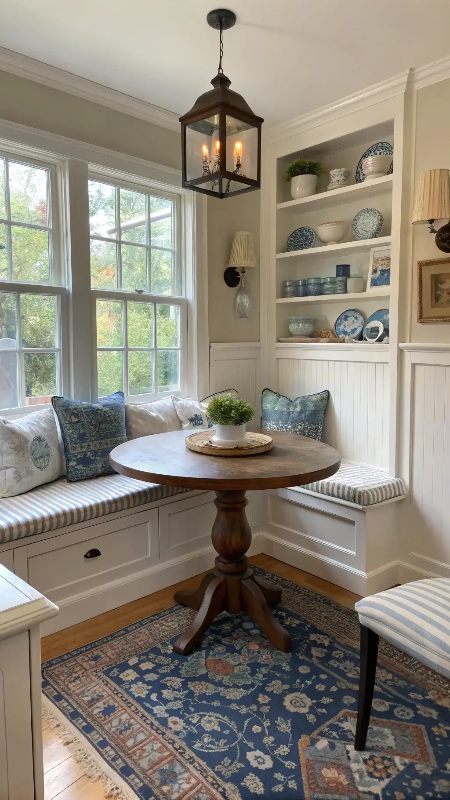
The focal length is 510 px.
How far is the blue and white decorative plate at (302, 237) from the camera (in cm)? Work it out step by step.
Edges: (287, 239), (315, 239)
True span ~ 18.6 cm
Span in pixels = 315 - 287 = 28 px
Depth = focal length * true span / span in pixels = 510 * 18.6 / 28 = 338.8 cm
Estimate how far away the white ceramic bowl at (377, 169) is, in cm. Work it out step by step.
Edges: (362, 162), (392, 162)
True span ~ 16.6 cm
Span in pixels = 392 - 362 = 30 px
Depth = focal length * true span / span in pixels = 510 * 16.6 / 30 = 282.2 cm
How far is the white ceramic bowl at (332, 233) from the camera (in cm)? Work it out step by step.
Edges: (315, 232), (349, 226)
True span ~ 21.5 cm
Span in pixels = sqrt((349 - 315)**2 + (232 - 226)**2) = 35 px
Depth = focal length * true span / span in pixels = 510 * 21.5 / 35 = 313.3 cm
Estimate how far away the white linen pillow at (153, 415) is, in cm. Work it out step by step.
Edges: (125, 422), (176, 412)
True span ~ 29.7 cm
Span in pixels = sqrt((176 - 125)**2 + (422 - 412)**2) = 52 px
Depth = focal length * true span / span in pixels = 510 * 29.7 / 52 = 291.3 cm
